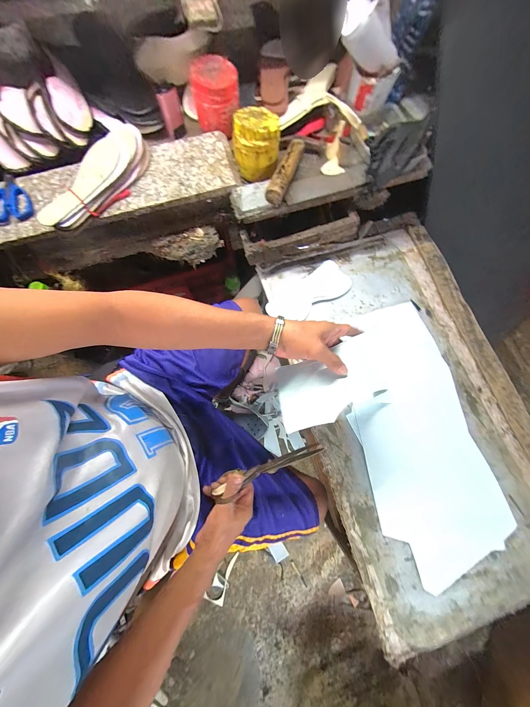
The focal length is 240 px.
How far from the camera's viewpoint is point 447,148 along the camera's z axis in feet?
2.287

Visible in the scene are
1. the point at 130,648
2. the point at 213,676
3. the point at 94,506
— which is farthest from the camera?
the point at 213,676

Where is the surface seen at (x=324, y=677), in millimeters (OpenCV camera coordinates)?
(202, 1092, 800)

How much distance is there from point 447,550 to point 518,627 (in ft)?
2.932

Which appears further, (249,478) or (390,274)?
(390,274)

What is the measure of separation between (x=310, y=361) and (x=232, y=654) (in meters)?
1.111

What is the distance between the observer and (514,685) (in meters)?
0.722

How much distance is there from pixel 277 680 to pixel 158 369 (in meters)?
1.141

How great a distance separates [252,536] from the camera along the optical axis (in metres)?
0.491

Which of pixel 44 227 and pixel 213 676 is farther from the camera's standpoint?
pixel 213 676

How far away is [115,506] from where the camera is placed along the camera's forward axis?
283 mm

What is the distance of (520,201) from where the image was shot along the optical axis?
2.505ft

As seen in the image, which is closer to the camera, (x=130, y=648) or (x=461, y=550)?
(x=130, y=648)

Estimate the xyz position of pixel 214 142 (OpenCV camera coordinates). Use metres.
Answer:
(-0.113, -0.473, 0.533)

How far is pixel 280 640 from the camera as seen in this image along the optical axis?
829 millimetres

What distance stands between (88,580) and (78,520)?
59mm

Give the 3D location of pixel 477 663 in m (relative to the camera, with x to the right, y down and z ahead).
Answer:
(0.726, 1.058, 0.811)

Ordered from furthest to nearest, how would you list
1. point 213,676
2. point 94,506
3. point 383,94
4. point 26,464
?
1. point 213,676
2. point 383,94
3. point 94,506
4. point 26,464

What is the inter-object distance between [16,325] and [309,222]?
2.175 ft

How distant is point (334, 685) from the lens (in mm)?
792

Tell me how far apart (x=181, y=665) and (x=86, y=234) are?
1.339 m

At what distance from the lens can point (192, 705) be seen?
772mm

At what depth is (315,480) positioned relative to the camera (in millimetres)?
601
